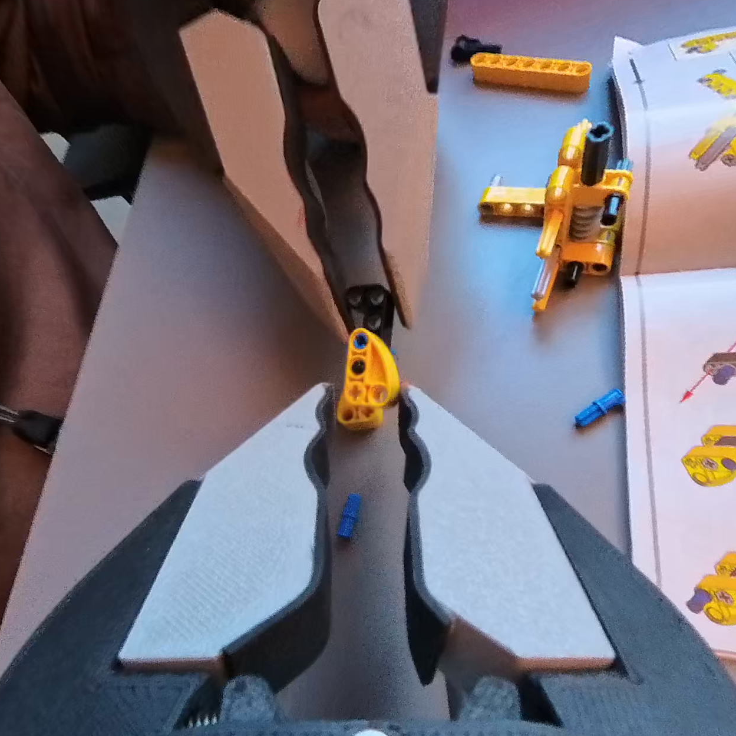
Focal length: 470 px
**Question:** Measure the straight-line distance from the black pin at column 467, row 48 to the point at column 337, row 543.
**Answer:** approx. 24.1 cm

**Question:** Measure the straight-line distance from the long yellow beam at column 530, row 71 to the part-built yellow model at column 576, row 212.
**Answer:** approx. 9.9 cm

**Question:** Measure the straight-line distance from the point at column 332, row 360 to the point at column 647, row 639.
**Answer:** approx. 15.2 cm

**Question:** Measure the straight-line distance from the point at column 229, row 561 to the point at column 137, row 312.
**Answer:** approx. 20.8 cm

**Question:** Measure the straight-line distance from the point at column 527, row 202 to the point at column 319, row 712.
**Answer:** approx. 19.7 cm

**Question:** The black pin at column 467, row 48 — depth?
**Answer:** approx. 25.5 cm

